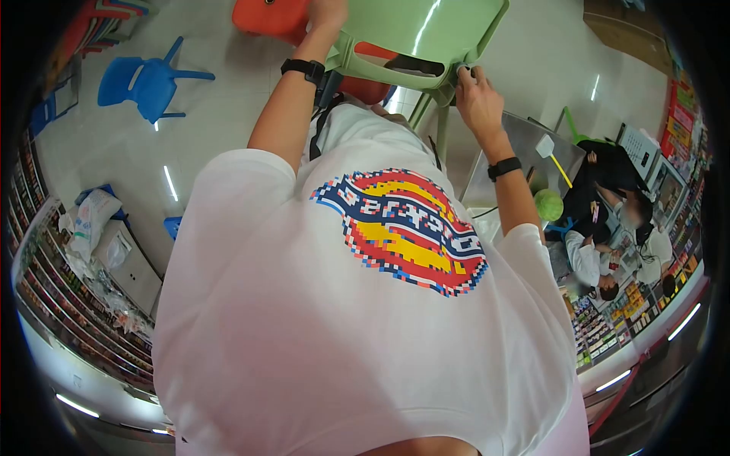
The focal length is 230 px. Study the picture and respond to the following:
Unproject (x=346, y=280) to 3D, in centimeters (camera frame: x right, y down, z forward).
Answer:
(-1.4, 4.5, 18.2)

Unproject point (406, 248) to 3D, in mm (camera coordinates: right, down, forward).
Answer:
(41, 23, 217)

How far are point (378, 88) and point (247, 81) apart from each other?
0.859m

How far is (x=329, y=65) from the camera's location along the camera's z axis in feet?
1.318

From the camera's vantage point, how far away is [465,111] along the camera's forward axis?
0.388 meters

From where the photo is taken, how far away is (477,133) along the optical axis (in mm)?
392

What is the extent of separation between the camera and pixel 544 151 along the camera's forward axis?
2.832 ft

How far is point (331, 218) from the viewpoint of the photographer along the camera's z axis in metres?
0.221

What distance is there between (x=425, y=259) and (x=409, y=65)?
499 millimetres

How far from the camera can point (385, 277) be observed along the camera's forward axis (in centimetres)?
19.2

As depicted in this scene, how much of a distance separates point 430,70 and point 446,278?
48.9 centimetres

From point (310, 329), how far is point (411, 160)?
0.918 ft

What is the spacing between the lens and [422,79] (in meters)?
0.396

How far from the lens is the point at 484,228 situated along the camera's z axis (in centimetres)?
112.6

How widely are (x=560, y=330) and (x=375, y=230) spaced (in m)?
0.259

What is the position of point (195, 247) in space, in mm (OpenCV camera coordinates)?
(-158, 22, 176)

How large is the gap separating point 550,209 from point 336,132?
1.124m

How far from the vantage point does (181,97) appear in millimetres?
1027
